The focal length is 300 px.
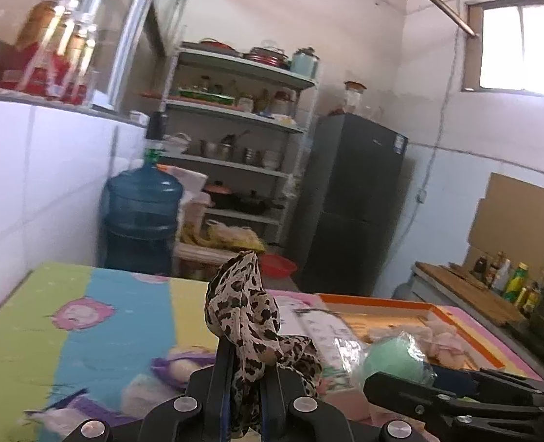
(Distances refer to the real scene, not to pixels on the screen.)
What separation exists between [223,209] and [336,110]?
1.129 meters

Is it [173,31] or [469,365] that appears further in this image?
[173,31]

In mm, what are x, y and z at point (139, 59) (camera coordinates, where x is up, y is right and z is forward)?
(1117, -836, 1661)

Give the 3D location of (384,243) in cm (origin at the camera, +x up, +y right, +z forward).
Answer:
(-15.9, 91.2, 232.2)

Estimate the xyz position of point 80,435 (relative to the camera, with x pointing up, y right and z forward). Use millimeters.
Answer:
(-49, -45, 46)

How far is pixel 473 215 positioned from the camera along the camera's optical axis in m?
1.619

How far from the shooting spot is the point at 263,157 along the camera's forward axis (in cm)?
231.3

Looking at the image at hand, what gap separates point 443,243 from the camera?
6.003 ft

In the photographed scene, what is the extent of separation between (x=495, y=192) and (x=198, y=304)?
6.021 ft

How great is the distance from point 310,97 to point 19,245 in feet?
7.363

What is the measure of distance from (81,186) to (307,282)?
1793mm

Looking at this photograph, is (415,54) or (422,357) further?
(415,54)

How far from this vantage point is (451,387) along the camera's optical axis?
15.0cm

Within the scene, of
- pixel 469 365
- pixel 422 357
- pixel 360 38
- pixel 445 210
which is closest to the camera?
pixel 422 357

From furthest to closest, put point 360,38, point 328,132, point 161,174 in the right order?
point 360,38
point 328,132
point 161,174

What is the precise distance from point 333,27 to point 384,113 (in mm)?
925

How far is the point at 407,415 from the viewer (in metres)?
0.114

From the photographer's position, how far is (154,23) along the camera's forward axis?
1299 mm

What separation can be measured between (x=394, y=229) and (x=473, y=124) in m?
1.083

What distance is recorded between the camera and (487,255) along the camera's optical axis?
4.726ft

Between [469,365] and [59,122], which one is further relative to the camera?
[59,122]

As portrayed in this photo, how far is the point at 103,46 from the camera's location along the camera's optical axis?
2.759 ft

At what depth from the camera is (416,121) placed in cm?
223.1
